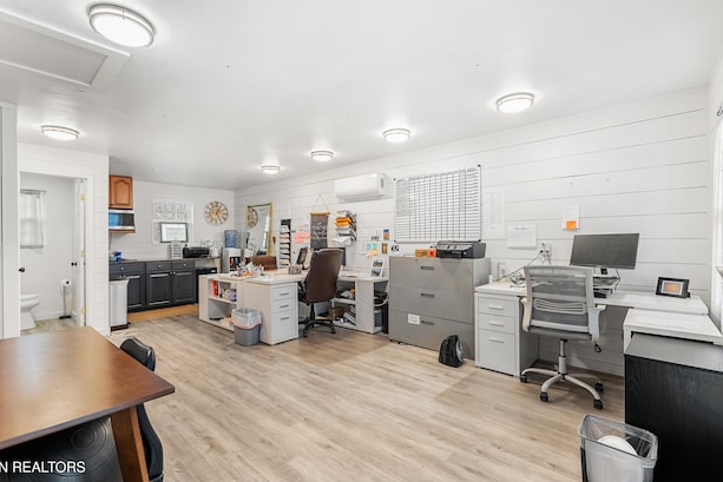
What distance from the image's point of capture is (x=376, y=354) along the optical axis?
3836 mm

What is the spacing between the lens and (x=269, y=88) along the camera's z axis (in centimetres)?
275

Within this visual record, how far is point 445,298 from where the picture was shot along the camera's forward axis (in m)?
3.84

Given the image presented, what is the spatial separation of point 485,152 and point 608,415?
274cm

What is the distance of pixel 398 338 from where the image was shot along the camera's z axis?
423 centimetres

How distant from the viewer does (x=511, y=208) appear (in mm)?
3829

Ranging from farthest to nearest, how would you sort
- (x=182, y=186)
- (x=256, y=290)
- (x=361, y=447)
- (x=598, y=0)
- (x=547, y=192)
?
(x=182, y=186), (x=256, y=290), (x=547, y=192), (x=361, y=447), (x=598, y=0)

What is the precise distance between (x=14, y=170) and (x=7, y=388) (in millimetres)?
2762

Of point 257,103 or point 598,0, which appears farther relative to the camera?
point 257,103

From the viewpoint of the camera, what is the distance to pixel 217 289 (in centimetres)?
521

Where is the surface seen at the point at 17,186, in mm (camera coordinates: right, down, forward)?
(-3043, -479, 3027)

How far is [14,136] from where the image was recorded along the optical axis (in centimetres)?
301

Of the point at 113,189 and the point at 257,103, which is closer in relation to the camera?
the point at 257,103

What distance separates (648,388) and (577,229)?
84.3 inches

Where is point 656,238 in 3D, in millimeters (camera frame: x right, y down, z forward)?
(2508, -21, 3007)

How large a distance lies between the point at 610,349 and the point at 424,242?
2.24 meters

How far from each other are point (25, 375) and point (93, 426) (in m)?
0.34

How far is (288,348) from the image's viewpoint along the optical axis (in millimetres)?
4004

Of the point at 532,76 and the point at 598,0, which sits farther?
the point at 532,76

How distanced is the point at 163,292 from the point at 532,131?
6301 millimetres

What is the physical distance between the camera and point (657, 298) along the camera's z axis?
9.09 feet

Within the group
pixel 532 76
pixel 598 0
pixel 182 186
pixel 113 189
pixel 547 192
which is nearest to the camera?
pixel 598 0

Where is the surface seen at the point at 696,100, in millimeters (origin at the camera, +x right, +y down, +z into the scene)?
(2684, -1126, 2830)
